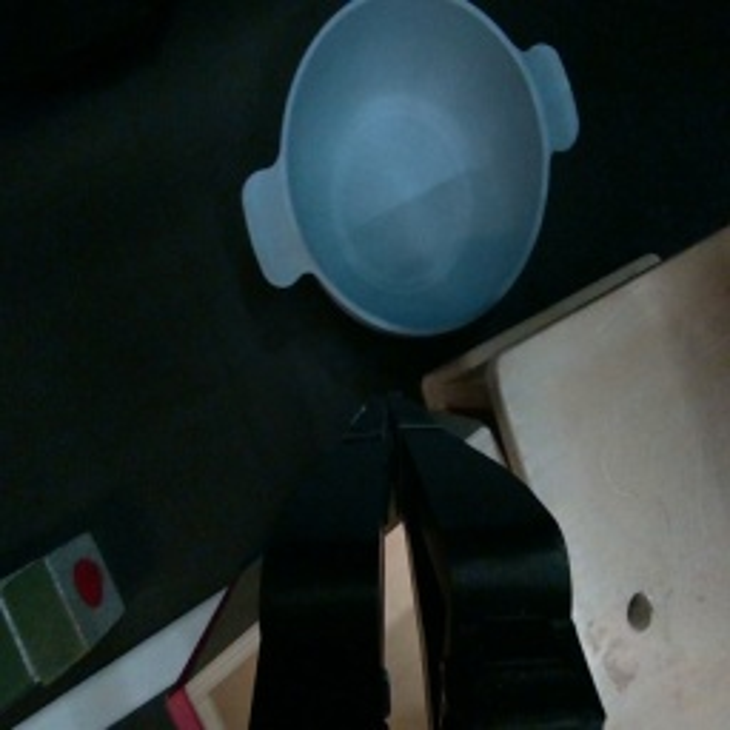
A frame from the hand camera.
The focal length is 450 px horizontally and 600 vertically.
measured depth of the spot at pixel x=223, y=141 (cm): 25
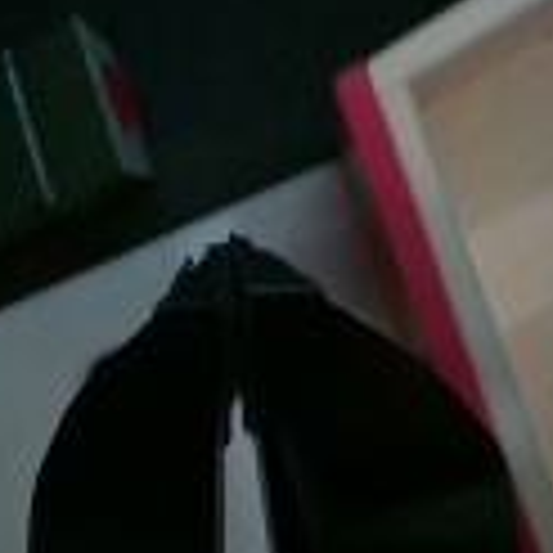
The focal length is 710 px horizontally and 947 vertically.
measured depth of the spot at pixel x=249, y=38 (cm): 23
